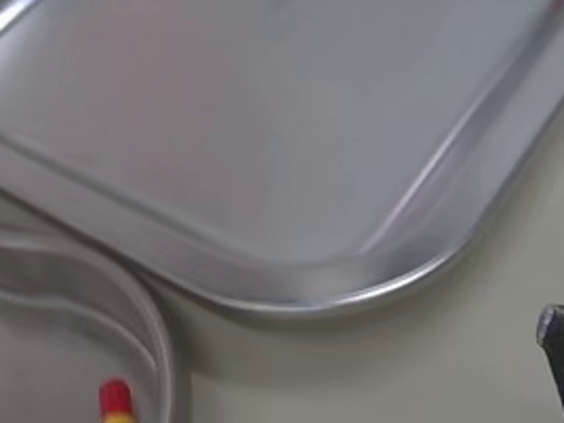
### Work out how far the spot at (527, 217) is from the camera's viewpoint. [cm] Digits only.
22.1

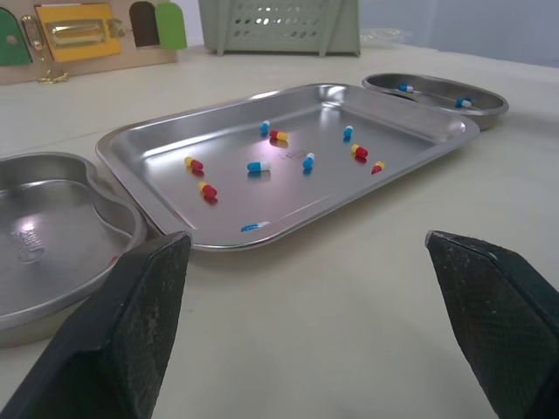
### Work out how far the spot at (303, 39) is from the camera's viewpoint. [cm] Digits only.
68.8

